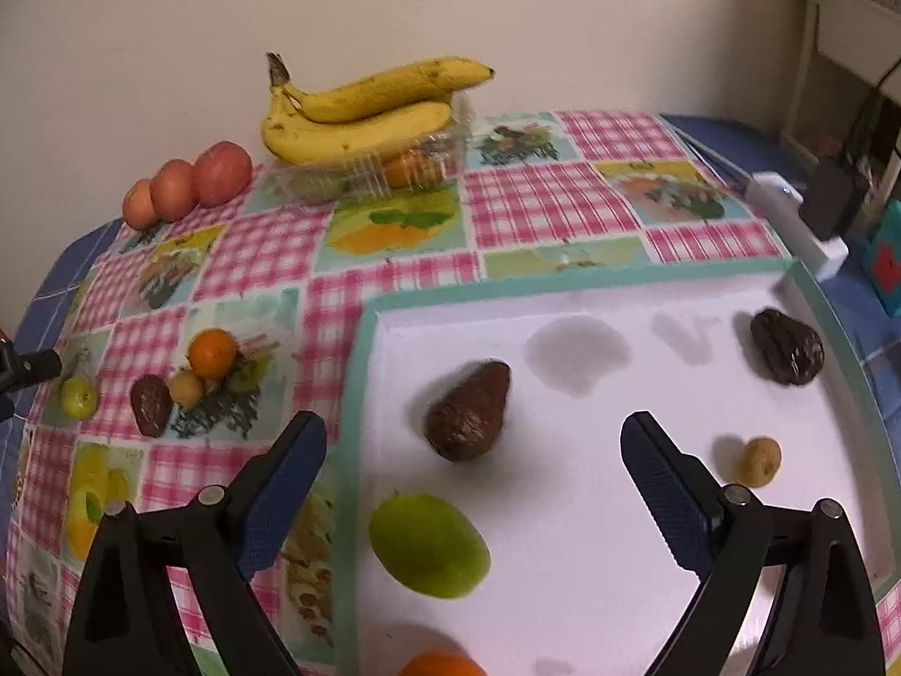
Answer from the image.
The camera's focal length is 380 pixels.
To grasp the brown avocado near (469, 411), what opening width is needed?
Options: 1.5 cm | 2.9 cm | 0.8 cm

2.9 cm

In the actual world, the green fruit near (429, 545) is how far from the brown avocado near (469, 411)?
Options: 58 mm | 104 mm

58 mm

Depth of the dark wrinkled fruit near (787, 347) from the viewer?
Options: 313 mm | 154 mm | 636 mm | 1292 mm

154 mm

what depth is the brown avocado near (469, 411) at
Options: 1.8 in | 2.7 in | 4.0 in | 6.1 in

6.1 in

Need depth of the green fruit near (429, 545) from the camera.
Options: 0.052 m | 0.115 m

0.115 m

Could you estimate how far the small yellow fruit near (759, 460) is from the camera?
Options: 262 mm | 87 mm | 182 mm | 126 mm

126 mm

